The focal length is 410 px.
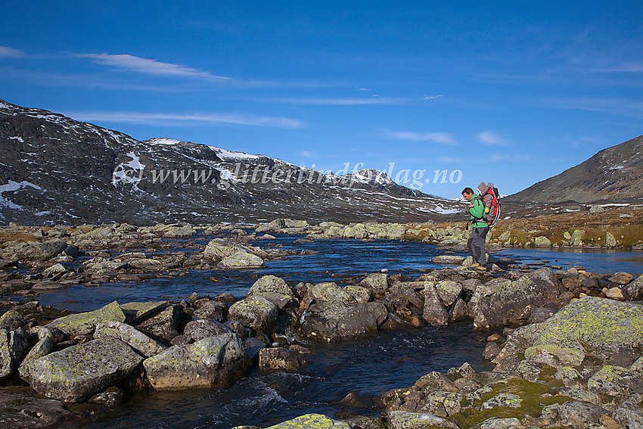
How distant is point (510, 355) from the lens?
1075 centimetres

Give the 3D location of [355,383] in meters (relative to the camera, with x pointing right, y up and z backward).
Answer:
(0.89, -4.39, -10.70)

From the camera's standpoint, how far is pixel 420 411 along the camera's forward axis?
7.89 metres

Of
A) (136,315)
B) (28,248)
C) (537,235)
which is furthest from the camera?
(537,235)

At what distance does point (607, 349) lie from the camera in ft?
30.3

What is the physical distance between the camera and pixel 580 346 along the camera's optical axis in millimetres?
9484

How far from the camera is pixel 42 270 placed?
28469mm

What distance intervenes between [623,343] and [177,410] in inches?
400

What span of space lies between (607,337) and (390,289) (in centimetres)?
956

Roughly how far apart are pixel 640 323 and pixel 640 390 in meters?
3.09

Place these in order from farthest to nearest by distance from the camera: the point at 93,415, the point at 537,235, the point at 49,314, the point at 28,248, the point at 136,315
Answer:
the point at 537,235, the point at 28,248, the point at 49,314, the point at 136,315, the point at 93,415

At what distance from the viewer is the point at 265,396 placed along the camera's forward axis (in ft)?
32.9

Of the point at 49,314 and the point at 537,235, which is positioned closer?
the point at 49,314

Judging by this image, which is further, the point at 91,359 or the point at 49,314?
the point at 49,314

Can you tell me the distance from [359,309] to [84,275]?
1972 centimetres

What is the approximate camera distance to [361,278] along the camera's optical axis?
80.1 ft

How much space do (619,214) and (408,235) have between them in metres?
29.5

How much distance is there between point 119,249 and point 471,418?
45.6 metres

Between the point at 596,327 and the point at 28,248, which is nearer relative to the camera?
the point at 596,327

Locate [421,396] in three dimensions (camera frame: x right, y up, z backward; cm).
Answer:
(207, -377, -854)

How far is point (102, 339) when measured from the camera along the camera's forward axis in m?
10.8

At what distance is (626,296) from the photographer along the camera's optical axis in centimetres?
1620

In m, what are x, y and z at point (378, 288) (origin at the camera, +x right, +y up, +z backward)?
(2.57, -3.34, -18.61)
